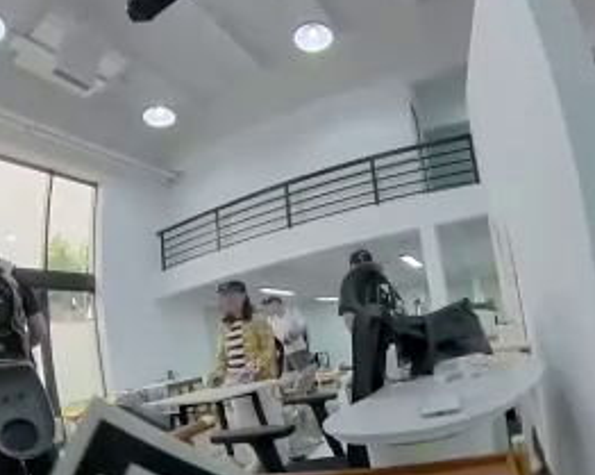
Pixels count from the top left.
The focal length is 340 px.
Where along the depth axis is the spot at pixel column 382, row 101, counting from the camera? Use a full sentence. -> The depth of the spot at pixel column 382, row 101 is 493 cm.
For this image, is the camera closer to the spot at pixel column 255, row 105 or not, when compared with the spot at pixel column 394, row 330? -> No.
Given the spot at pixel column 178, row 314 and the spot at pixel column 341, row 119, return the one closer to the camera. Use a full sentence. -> In the comparison between the spot at pixel column 178, row 314 and the spot at pixel column 341, row 119, the closer to the camera is the spot at pixel column 341, row 119.
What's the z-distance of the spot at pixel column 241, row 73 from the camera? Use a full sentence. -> The range from the camera to the spot at pixel column 241, row 73 is 537 cm.
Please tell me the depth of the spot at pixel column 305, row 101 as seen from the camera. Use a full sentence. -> The estimated depth of the spot at pixel column 305, row 101 from the camera is 566 cm.
